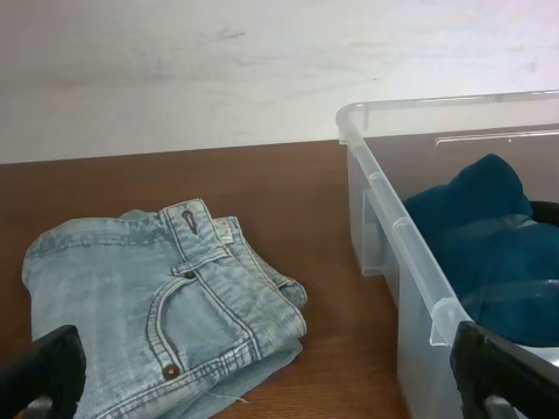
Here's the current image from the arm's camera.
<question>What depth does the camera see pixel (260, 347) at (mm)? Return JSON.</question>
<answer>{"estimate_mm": 241}</answer>
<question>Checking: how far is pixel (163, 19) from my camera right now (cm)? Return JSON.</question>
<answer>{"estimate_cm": 51.9}</answer>
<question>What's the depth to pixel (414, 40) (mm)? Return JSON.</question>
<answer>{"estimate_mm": 550}</answer>
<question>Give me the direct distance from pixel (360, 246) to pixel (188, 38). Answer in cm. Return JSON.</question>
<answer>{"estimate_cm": 38.8}</answer>
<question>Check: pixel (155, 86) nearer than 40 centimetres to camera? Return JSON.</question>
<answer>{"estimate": false}</answer>
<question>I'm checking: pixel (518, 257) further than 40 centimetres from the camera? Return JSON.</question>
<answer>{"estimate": false}</answer>
